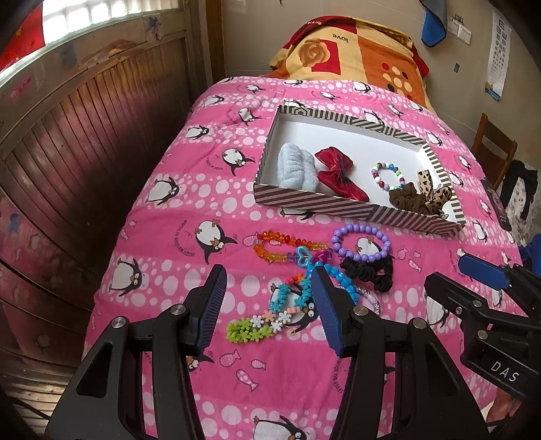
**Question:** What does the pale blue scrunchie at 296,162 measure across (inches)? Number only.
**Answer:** 1.9

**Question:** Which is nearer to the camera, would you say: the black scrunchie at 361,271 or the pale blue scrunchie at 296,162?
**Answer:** black scrunchie

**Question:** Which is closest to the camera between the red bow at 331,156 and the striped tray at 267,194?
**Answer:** striped tray

